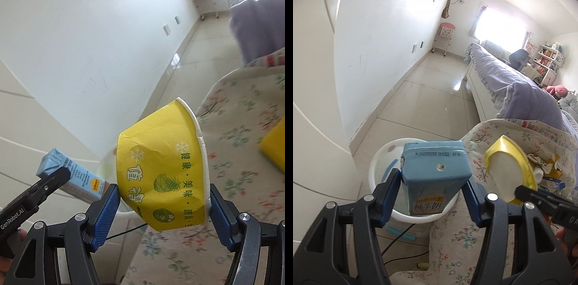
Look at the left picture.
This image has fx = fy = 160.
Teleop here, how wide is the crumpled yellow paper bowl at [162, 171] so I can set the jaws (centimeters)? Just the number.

6.7

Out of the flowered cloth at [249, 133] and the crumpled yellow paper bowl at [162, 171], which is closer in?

crumpled yellow paper bowl

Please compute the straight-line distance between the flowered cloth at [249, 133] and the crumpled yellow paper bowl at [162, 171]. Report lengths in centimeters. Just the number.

18.0

